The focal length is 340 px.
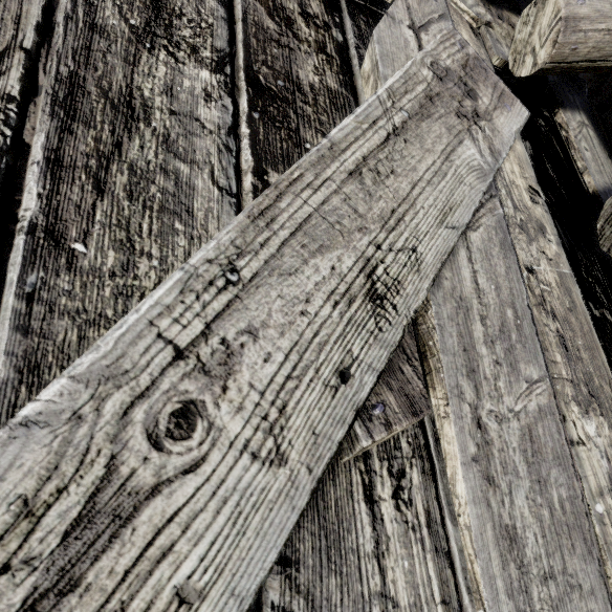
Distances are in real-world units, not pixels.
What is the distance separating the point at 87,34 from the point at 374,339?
136 centimetres

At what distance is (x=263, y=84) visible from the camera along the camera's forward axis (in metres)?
1.39

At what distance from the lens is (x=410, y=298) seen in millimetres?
1009

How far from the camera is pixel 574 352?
153cm

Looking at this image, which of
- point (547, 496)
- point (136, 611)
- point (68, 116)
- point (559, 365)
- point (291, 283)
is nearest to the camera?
point (136, 611)

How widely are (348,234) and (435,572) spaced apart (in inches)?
39.9

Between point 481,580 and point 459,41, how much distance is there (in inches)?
83.3

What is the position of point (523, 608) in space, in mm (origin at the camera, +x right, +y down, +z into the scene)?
(653, 908, 965)

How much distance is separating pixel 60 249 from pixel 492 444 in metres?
1.41

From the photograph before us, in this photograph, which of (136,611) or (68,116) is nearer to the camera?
(136,611)

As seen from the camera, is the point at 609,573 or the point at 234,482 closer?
the point at 234,482

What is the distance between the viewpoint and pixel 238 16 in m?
1.48

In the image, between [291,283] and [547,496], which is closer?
[291,283]

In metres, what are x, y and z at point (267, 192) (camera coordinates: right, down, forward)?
(-0.10, -0.31, 0.94)

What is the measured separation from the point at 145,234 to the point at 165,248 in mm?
67

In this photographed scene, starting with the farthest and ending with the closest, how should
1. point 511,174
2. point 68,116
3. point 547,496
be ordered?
point 511,174 → point 547,496 → point 68,116

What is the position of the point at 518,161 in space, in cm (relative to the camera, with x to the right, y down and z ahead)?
(125, -84, 197)

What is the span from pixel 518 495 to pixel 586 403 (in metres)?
0.66

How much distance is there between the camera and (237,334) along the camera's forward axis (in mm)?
786

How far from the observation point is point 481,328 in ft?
4.11

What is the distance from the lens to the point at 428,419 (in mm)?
1114

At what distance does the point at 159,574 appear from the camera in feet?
1.96

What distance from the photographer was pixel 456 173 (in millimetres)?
1273
